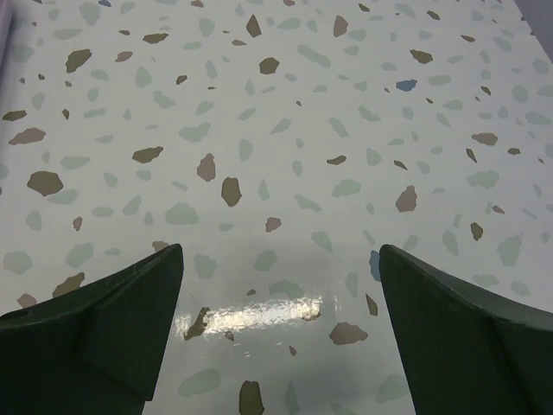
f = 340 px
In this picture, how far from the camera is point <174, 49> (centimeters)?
It's roughly 25.9 centimeters from the lens.
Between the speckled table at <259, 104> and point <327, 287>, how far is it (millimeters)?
About 138 millimeters apart.
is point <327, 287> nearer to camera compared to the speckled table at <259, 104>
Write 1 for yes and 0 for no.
1
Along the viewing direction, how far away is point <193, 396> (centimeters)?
Point <193, 396> sits about 16.8 centimeters away.
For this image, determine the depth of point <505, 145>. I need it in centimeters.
Approximately 25.4 centimeters.
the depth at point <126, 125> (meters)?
It's roughly 0.227 meters from the lens.
